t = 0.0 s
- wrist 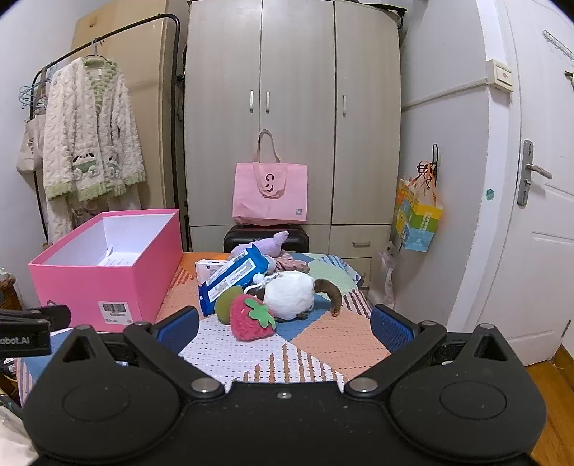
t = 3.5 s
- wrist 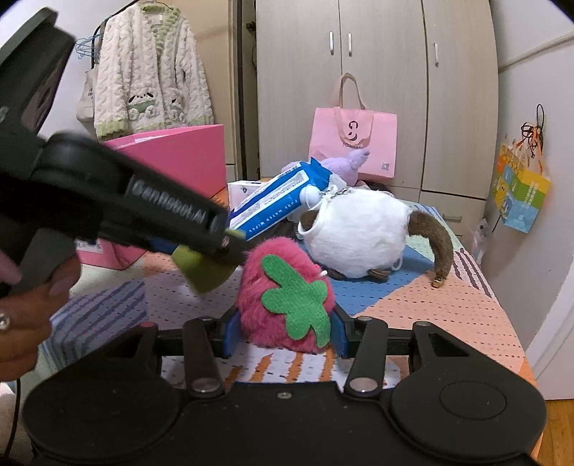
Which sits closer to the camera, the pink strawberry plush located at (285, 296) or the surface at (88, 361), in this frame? surface at (88, 361)
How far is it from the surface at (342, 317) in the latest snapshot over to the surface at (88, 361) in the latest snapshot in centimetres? 10.0
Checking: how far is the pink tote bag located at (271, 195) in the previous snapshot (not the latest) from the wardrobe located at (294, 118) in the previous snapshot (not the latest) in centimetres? 38.0
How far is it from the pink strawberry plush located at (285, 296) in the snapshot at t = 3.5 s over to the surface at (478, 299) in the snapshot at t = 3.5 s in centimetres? 16.8
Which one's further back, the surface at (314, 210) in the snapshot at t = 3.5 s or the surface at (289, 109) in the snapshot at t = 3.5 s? surface at (289, 109) in the snapshot at t = 3.5 s
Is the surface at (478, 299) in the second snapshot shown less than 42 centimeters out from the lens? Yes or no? yes
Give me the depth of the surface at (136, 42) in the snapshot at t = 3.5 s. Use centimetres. 68.2
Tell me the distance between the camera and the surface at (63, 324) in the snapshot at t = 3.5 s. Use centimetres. 14.4
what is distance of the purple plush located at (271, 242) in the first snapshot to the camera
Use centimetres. 49.5
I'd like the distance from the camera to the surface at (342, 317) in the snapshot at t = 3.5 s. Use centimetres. 11.4
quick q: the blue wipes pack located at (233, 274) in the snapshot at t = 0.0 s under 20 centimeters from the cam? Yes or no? no
